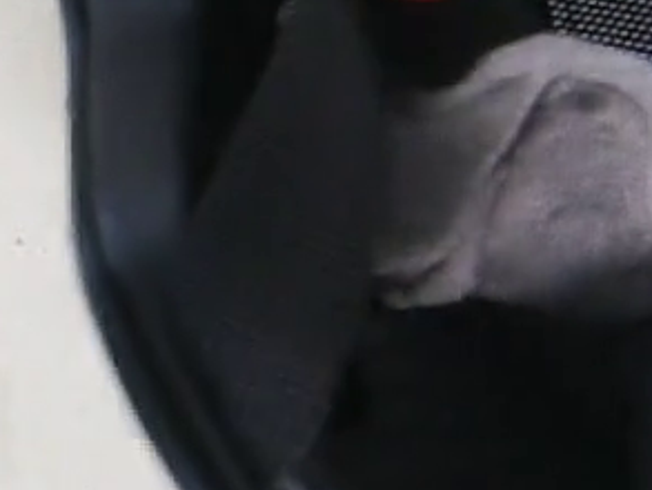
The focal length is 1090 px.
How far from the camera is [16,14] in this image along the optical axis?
230mm

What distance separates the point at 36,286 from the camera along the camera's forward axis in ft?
0.794

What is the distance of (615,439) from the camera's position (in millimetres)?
117

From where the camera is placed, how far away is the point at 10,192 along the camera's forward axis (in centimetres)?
23.7

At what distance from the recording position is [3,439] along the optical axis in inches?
4.39

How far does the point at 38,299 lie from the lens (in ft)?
0.796

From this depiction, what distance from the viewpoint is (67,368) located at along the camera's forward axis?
246 mm

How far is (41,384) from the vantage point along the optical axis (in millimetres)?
246
